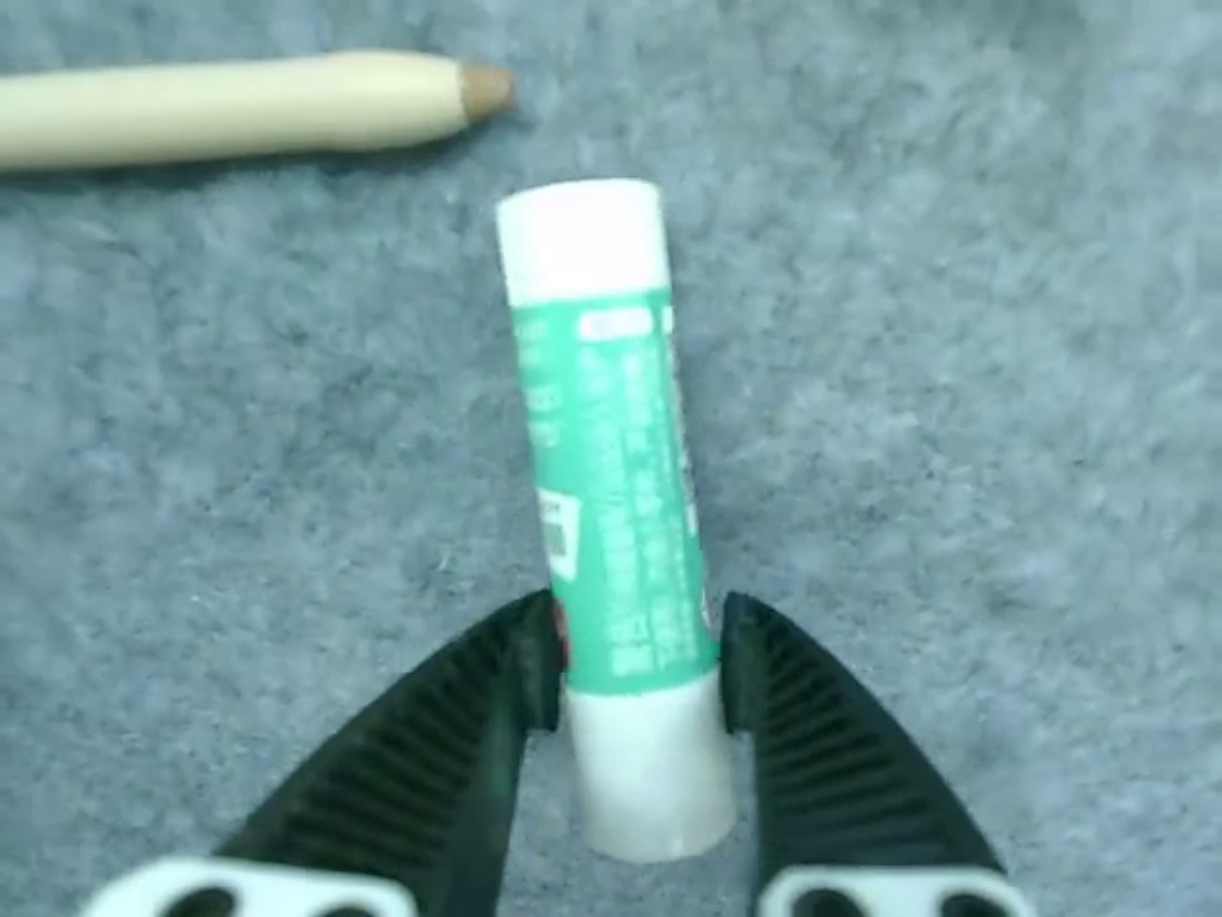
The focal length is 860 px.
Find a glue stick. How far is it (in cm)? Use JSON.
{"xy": [583, 243], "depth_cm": 10.1}
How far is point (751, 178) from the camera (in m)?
0.11
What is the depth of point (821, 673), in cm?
10.9
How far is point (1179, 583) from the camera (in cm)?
13.8
